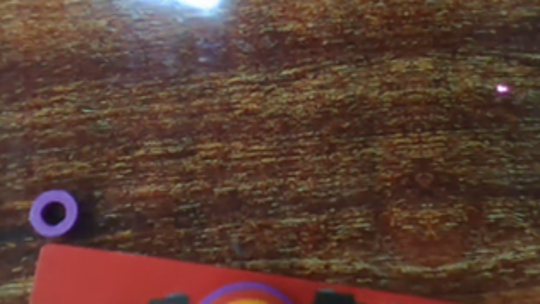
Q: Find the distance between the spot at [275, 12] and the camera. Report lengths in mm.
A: 337 mm
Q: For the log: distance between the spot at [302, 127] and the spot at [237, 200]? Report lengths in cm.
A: 4.1 cm
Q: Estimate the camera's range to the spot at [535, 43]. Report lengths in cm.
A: 34.1 cm
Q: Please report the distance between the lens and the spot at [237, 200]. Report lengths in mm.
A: 327 mm
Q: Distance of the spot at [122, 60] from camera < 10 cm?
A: No
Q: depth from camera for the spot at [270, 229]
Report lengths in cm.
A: 32.6 cm
